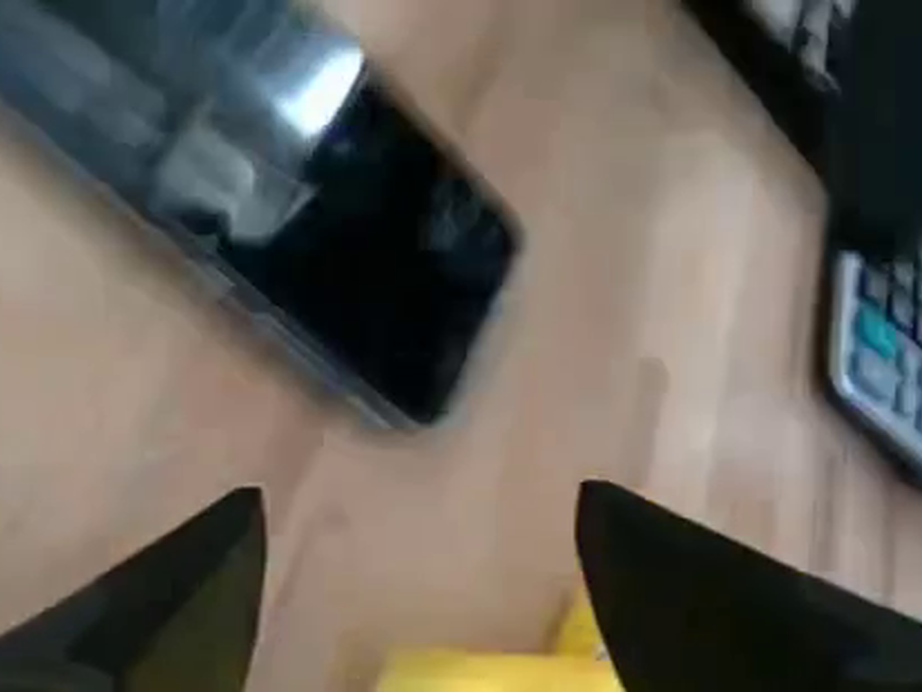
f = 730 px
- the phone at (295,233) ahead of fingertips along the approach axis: 75 millimetres
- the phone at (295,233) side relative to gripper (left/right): Left
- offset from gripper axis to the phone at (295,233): Left: 25 millimetres and up: 34 millimetres
